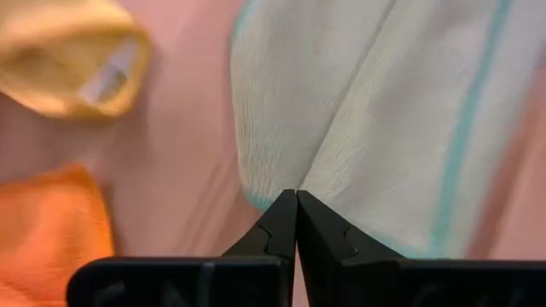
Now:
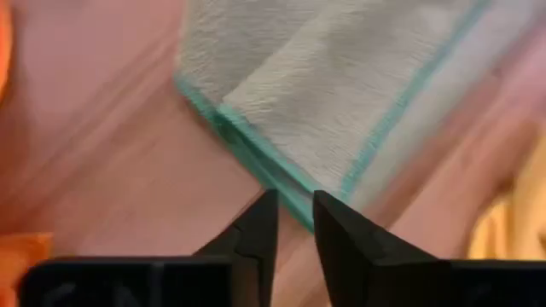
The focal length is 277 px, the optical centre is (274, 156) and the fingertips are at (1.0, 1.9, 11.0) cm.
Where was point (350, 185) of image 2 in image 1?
[440, 238]
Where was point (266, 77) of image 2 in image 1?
[328, 166]
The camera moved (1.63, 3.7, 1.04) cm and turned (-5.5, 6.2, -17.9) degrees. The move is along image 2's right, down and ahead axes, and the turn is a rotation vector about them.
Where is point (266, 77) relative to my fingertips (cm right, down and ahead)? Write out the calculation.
Same point in image 1: (328, 166)
Lens distortion: small
Corrected for the turn = (328, 166) rotated by (5.5, -6.2, 17.9) degrees = (296, 151)
Disparity in y = 151 - 77 = 74 px
Pixels from centre = 151 - 156 = -5 px
Depth = (focal length * move down - pixels from centre * move ahead) / disparity = (277 * 3.7 - (-5) * 1.04) / 74 = (1024.9 - (-5.2)) / 74 = 1030.1 / 74 = 13.9 cm
Right of the camera = (x - centre x) * depth / focal length = (266 - 274) * 13.9 / 277 = -0.4 cm
Down from the camera = (y - centre y) * depth / focal length = (77 - 156) * 13.9 / 277 = -4.0 cm
From the fingertips = (right, down, depth) - fingertips = (-0.4, -4.0, 13.9) - (1.0, 1.9, 11.0) = (-1.4, -5.9, 2.9) cm
Between the fingers? no
